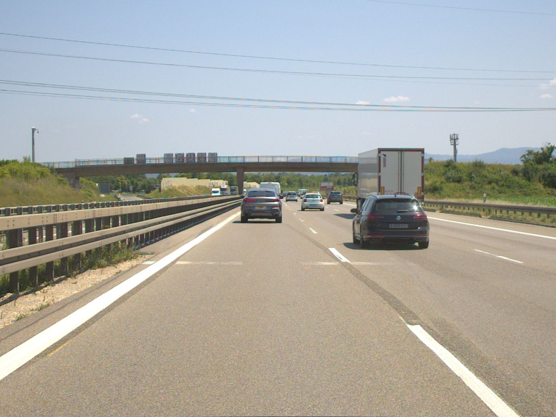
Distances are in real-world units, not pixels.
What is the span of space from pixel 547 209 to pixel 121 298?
4258 centimetres

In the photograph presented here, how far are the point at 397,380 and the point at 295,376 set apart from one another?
32.4 inches

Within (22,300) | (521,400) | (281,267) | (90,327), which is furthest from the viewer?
(281,267)

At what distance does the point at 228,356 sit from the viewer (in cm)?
1081

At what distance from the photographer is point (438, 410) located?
8219mm

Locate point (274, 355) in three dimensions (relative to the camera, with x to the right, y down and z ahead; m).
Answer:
(-0.03, 1.33, 10.89)

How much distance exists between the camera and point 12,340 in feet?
38.7

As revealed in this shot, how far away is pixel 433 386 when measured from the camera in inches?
364

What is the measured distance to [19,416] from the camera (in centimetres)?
795

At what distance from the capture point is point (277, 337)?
1231 centimetres

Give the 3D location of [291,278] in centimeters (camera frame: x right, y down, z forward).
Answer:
(23, 116, 1984)

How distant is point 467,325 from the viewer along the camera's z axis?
13372mm

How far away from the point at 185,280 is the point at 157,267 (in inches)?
142

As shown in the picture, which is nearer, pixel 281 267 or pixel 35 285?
pixel 35 285

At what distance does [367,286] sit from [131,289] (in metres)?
3.62

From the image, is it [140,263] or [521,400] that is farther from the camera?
[140,263]

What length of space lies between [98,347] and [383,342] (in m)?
2.80

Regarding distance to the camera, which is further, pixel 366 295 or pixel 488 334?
pixel 366 295

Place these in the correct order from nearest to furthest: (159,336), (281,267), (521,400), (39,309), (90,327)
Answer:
(521,400) < (159,336) < (90,327) < (39,309) < (281,267)

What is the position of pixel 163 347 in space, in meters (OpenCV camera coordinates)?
(-1.09, 1.32, 11.41)

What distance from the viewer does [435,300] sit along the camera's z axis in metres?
16.4

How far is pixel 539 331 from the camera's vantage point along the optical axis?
12.7m

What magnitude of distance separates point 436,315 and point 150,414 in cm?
704
